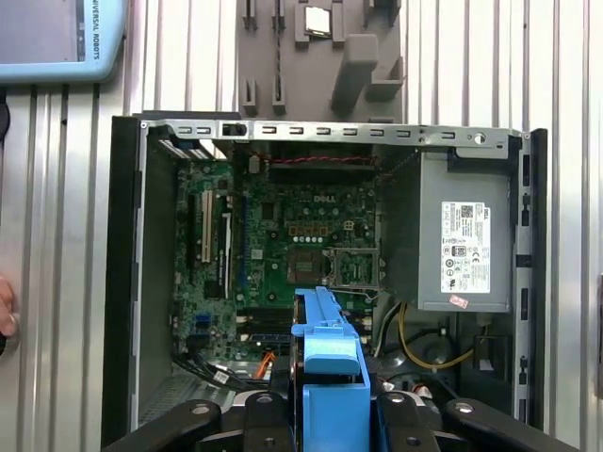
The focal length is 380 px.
Query: I want to know how far the spot at x=135, y=15 is from the spot at x=436, y=341. (in millimetres) Leave out the unit.
Result: 571
Query: i need the depth for the spot at x=23, y=268
(in millimetres) Leave out the unit.
Result: 473
Query: Estimate the distance from the camera to the spot at x=101, y=88. (in millimetres) Leave out the unit.
Result: 480
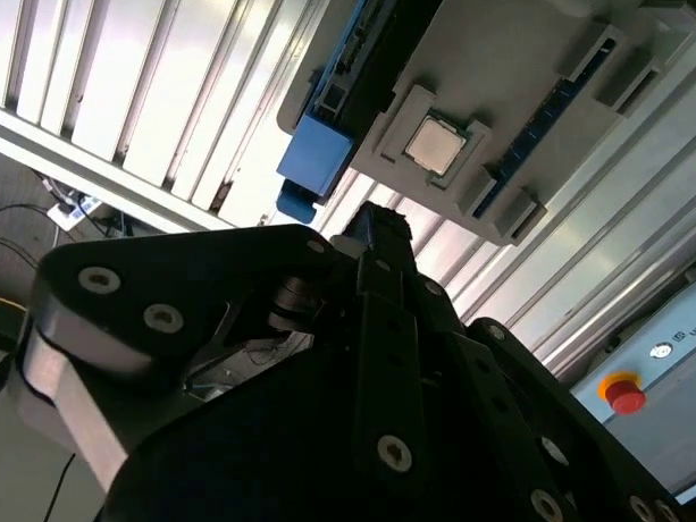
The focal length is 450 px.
Query: I want to know how far the spot at x=97, y=395 is from the spot at x=645, y=56. (in millimetres) Leave out the unit.
Result: 338
Query: i need the depth for the spot at x=95, y=188
(in millimetres) Leave out the unit.
Result: 357
Query: Estimate the distance from the camera to the spot at x=41, y=516. (in millimetres) Leave out the unit.
Result: 898
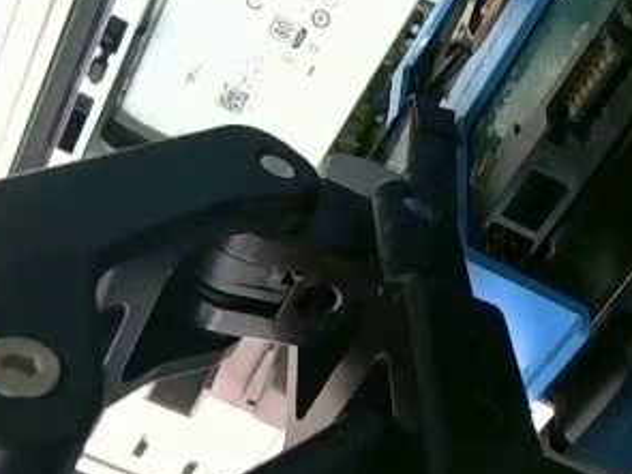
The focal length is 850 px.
Query: I want to know how far the spot at x=18, y=466 is from the spot at x=183, y=292. (in millimetres) Leave out the unit.
Result: 41
Query: i need the depth for the spot at x=110, y=472
(in millimetres) Leave out the unit.
Result: 690
Query: Estimate the distance from the camera to the spot at x=416, y=181. (in millimetres) Leave out the unit.
Result: 130
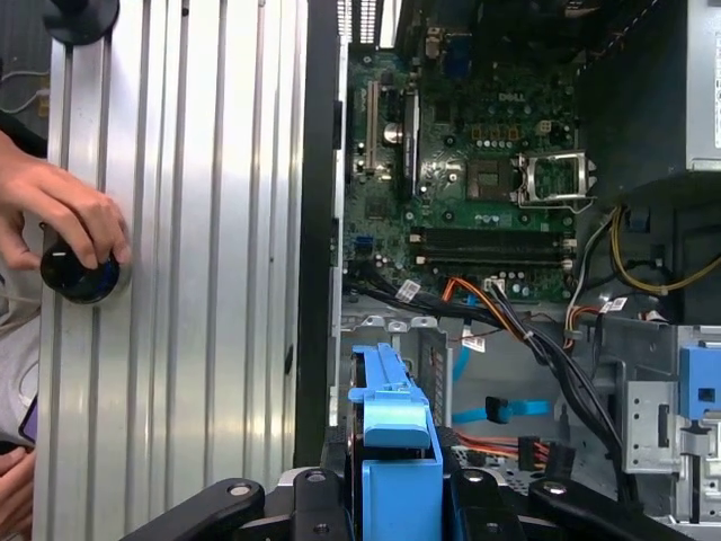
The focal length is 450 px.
Query: I want to know how far the spot at x=650, y=249 is from the spot at x=192, y=330. (in millimetres) Leave out the unit.
Result: 473
Query: i need the depth for the spot at x=394, y=294
(in millimetres) Leave out the unit.
Result: 372
Query: Estimate the distance from the camera to the spot at x=650, y=249. (in millimetres) Leave out the unit.
Result: 448
